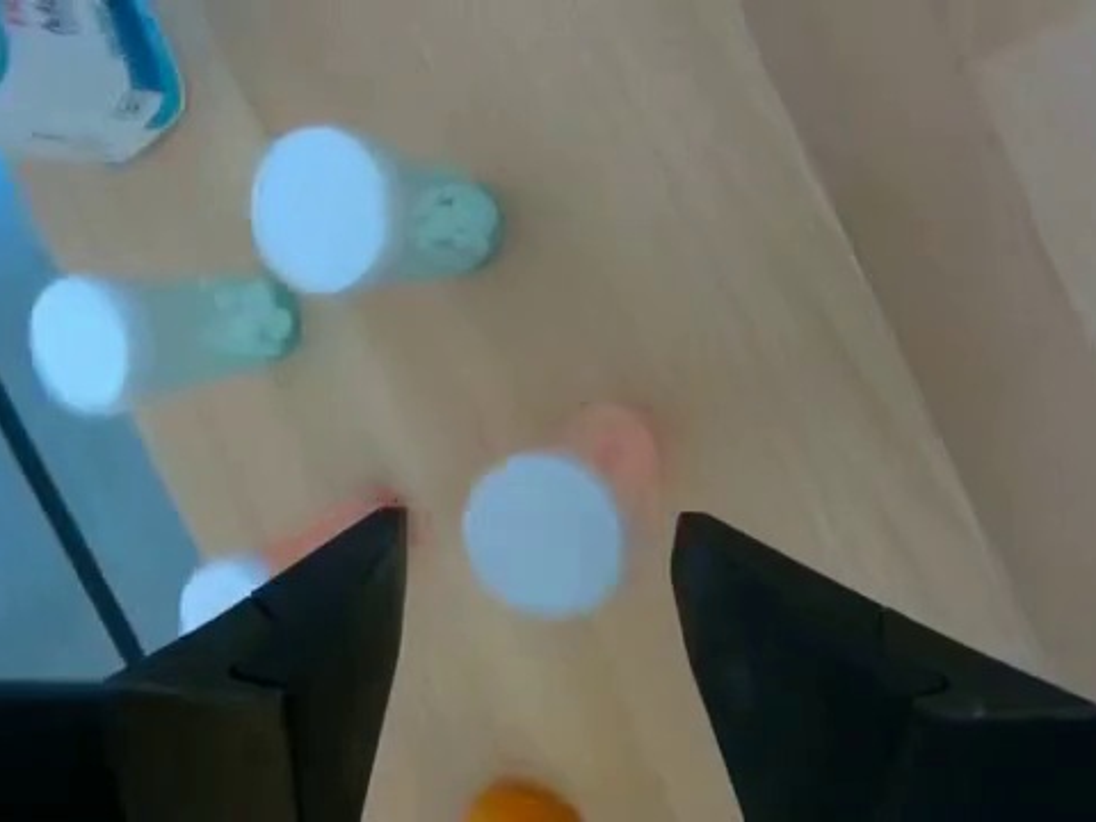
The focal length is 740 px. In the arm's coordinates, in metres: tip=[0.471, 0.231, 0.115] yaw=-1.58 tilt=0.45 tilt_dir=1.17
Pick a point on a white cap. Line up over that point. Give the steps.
White cap: at (544, 533)
Spot straight below the gripper: (559, 533)
Offset right in the image ≈ -0.002 m
Offset up in the image ≈ 0.000 m
Image right, in the arm's axes = (cos(yaw), sin(yaw)) = (cos(-1.58), sin(-1.58)) = (-0.009, -1.000)
Image up, in the arm's axes = (-sin(yaw), cos(yaw)) = (1.000, -0.009)
Move = offset right × image right + offset up × image up = -0.002 × (-0.009, -1.000) + 0.000 × (1.000, -0.009) = (0.000, 0.002) m
New position = tip + move = (0.471, 0.231) + (0.000, 0.002) = (0.471, 0.233) m
Distance to move = √(0.000² + 0.002²) = 0.002 m
Already lined up (within 0.02 m)? 0.002 < 0.02, so yes
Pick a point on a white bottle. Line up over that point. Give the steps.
White bottle: at (42, 78)
Spot straight below the gripper: (559, 533)
Offset right in the image ≈ -0.121 m
Offset up in the image ≈ 0.083 m
Image right, in the arm's axes = (cos(yaw), sin(yaw)) = (cos(-1.58), sin(-1.58)) = (-0.009, -1.000)
Image up, in the arm's axes = (-sin(yaw), cos(yaw)) = (1.000, -0.009)
Move = offset right × image right + offset up × image up = -0.121 × (-0.009, -1.000) + 0.083 × (1.000, -0.009) = (0.084, 0.120) m
New position = tip + move = (0.471, 0.231) + (0.084, 0.120) = (0.555, 0.351) m
Distance to move = √(0.084² + 0.120²) = 0.146 m
Already lined up (within 0.02 m)? 0.146 ≥ 0.02, so no
